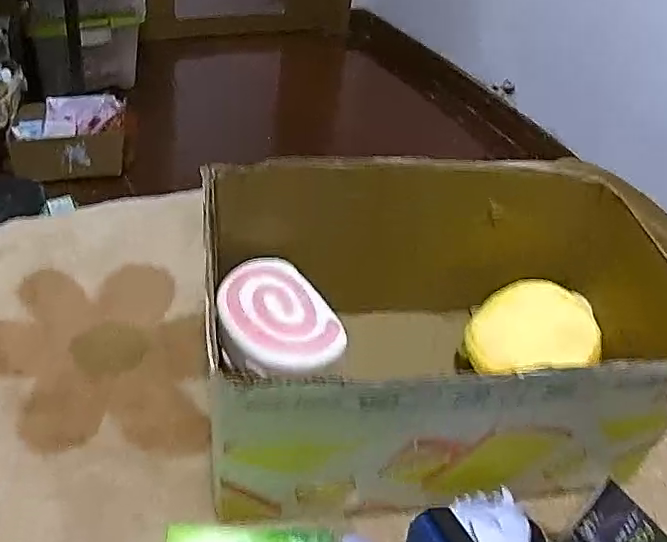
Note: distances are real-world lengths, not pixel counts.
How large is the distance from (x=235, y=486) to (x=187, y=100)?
1.491 meters

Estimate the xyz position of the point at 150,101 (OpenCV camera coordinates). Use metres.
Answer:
(-0.469, -0.463, 1.559)

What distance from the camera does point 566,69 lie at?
1.447m

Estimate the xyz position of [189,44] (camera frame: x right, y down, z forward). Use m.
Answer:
(-0.438, -0.755, 1.900)

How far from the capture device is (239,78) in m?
1.742

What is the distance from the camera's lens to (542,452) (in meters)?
0.269

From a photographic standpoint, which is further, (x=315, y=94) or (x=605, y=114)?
(x=315, y=94)

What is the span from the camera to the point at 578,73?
1.414 metres

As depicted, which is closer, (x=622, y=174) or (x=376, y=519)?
(x=376, y=519)

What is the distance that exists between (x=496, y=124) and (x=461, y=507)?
5.220ft

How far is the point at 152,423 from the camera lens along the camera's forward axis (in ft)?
0.997

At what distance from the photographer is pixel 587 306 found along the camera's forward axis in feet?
1.148

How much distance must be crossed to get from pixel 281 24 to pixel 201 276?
187.7 cm

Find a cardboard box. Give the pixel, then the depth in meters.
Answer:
(461,457), 0.259 meters

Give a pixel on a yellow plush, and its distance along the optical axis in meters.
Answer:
(536, 327), 0.334 meters

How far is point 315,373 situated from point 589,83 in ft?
4.555

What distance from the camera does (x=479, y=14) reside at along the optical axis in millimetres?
1661

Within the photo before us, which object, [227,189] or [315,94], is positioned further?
[315,94]

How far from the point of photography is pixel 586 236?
37.1cm

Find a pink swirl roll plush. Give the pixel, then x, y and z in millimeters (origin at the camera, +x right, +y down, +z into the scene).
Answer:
(281,322), at (-25, 25, 298)
